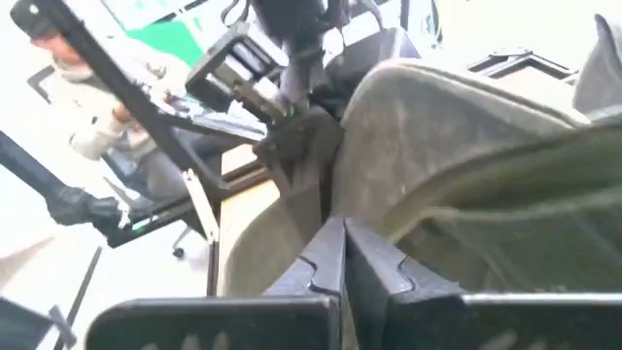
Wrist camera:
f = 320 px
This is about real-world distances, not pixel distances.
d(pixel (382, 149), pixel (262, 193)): 54.9 centimeters
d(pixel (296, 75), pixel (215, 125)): 40.5 centimeters
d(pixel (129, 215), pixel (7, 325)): 199.6 centimeters
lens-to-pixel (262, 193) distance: 68.4 centimeters
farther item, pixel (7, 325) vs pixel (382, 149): Pixel (7, 325)
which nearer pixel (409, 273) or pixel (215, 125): Pixel (409, 273)
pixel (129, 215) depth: 70.4 centimeters
